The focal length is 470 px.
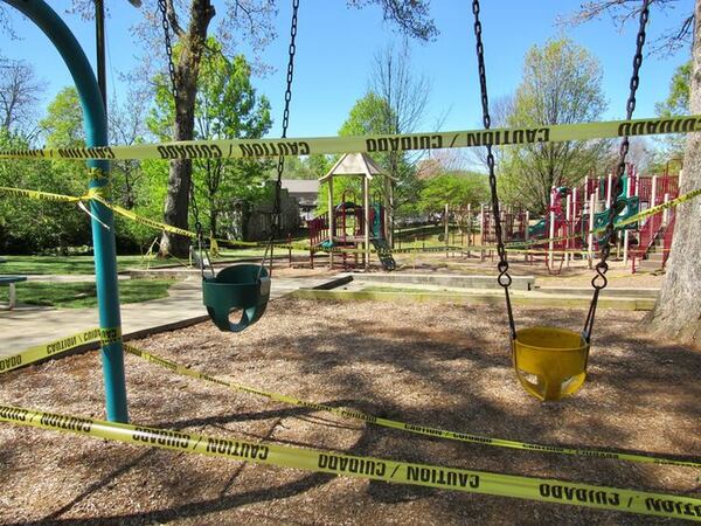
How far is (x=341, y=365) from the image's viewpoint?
171 inches

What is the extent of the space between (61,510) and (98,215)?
1478mm

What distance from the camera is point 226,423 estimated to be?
3.10 metres

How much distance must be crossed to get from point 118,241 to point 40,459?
24978mm

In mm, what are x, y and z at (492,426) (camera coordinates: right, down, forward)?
(918, 1054, 3064)

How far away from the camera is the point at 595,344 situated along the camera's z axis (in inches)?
193

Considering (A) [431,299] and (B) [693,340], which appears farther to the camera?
(A) [431,299]

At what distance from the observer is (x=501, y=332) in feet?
17.9

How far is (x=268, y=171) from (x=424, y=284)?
59.4 ft

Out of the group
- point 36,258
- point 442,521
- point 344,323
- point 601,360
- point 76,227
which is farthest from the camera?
point 76,227

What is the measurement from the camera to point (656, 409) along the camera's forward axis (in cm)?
331

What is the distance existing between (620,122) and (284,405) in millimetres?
2703

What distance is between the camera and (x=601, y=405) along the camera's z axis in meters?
3.40

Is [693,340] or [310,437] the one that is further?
[693,340]

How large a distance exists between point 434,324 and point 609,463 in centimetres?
340

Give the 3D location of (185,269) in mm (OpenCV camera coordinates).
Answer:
(-4394, 171, 12594)

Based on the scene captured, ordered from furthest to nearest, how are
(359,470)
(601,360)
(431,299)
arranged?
(431,299) > (601,360) > (359,470)

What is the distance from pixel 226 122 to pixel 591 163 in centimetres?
2003

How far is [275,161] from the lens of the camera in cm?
3097

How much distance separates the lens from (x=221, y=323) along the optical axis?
8.99 feet

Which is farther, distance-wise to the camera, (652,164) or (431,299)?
(652,164)

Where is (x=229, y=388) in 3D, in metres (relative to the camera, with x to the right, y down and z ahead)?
(-0.95, 0.99, 3.72)

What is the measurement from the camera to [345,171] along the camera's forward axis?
47.2ft
